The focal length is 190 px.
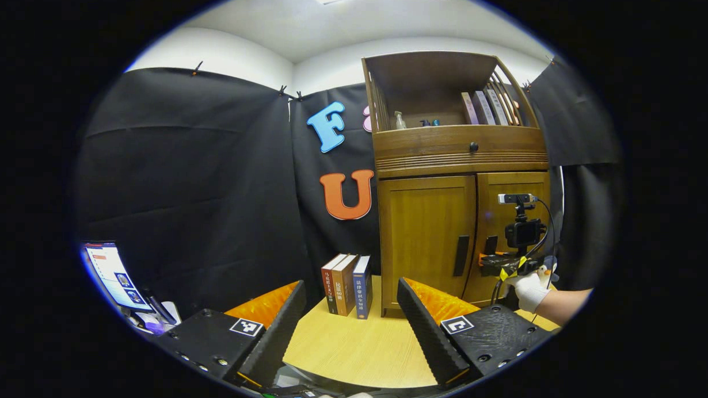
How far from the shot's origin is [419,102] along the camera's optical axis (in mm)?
742

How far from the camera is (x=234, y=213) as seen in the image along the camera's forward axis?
698 mm

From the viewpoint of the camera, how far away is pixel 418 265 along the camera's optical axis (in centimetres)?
49.0

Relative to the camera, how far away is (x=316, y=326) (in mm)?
521

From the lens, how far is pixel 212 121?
1.889 ft

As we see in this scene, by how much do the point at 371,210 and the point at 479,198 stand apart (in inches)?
24.72

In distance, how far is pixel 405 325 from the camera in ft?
1.65

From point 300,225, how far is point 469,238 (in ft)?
2.90

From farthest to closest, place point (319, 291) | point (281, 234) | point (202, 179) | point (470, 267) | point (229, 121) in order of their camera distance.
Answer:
point (319, 291) > point (281, 234) > point (229, 121) > point (202, 179) > point (470, 267)

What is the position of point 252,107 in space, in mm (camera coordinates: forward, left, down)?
(772, 549, -569)

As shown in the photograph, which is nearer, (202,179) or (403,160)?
(403,160)

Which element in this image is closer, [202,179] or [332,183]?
[202,179]

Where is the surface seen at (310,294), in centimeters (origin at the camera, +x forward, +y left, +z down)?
(101.6, 28.0, 69.4)

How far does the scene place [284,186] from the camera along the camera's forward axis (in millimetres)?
969

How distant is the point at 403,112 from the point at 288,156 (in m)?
0.69

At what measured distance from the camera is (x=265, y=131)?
866mm

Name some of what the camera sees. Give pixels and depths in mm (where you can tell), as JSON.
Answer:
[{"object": "shoe cabinet", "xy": [457, 160], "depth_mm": 417}, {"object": "table", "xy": [356, 349]}]

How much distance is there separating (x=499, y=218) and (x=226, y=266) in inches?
40.34
